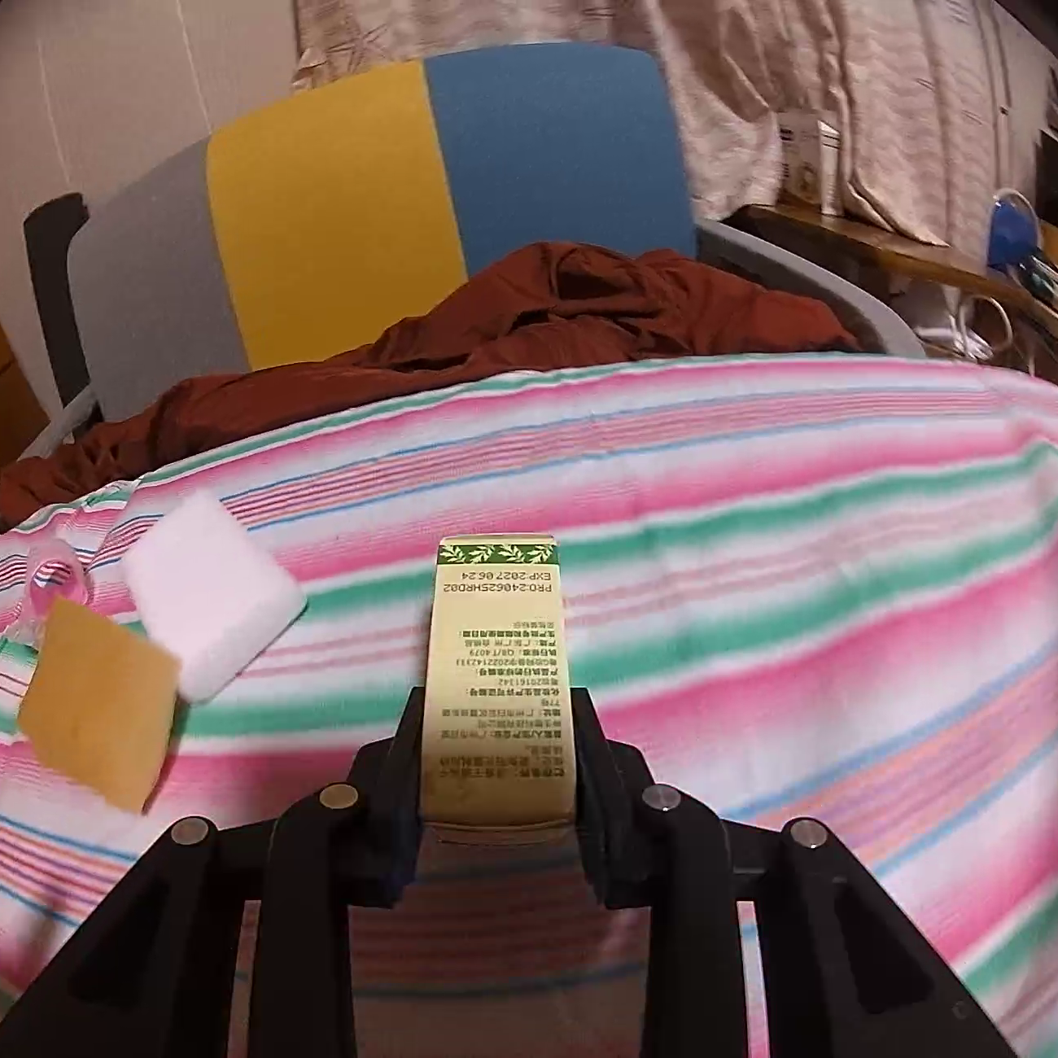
Question: The small yellow box: how wide? (Unit: cm)
Answer: 3.0 cm

Question: please estimate depth for the small yellow box
(Unit: cm)
Answer: 10.1 cm

Question: What distance is the striped tabletop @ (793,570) from the camera at? (Unit: cm)
Answer: 14.9 cm

